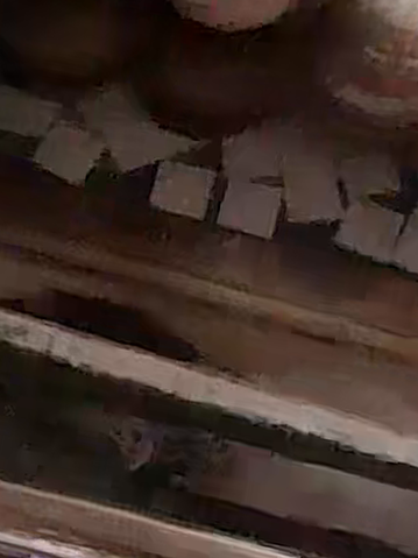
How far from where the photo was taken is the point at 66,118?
670 mm

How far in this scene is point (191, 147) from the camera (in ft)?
2.269

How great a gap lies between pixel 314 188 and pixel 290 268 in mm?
68

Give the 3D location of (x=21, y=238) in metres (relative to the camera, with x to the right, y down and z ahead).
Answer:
(-0.152, -0.033, 0.659)

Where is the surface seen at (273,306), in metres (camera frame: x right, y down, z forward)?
(0.051, 0.024, 0.673)

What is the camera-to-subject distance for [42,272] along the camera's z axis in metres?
0.661

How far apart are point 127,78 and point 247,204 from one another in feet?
0.462

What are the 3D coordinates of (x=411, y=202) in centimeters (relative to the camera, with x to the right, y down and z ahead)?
(16.3, -6.1, 69.9)

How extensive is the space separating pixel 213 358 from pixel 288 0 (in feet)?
0.895

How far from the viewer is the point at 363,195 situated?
0.691m

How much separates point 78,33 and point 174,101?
3.69 inches

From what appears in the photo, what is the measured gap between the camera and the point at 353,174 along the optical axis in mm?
692

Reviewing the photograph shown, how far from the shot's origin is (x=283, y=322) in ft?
2.206

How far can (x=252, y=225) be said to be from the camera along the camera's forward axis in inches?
26.76

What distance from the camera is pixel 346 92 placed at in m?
0.624

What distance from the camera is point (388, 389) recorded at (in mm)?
669

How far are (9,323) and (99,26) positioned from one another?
10.85 inches
